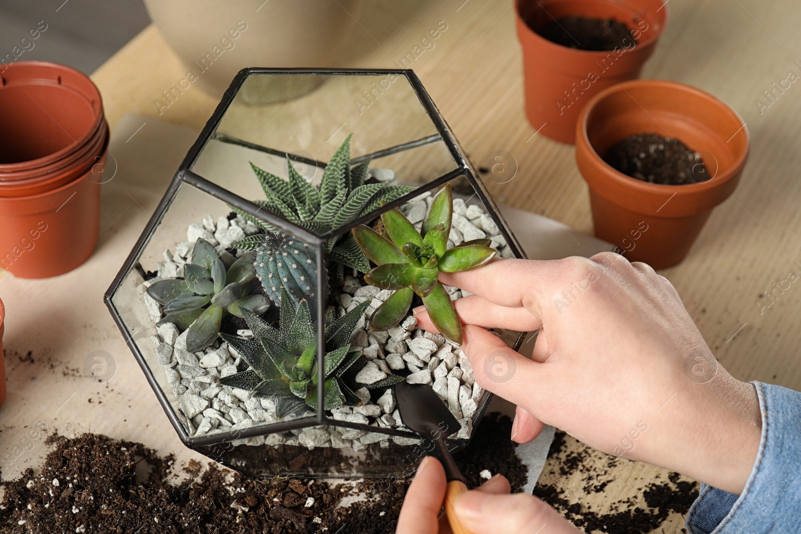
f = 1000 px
### I'm checking: the geometric glass terrarium at 300,273 further than 10 inches from the camera?
yes

### Could you estimate how far the point at 287,193 is from the camera? Roughly is fine. Reply in plain English.
The range from the camera to the point at 287,193 is 19 inches.

### Estimate how far the geometric glass terrarium at 300,273 lies from the plastic nursery pot at 653,203 in the physical scene. Roughly is fine. Reply in plain English.
The vector from the plastic nursery pot at 653,203 to the geometric glass terrarium at 300,273 has a length of 8 inches.

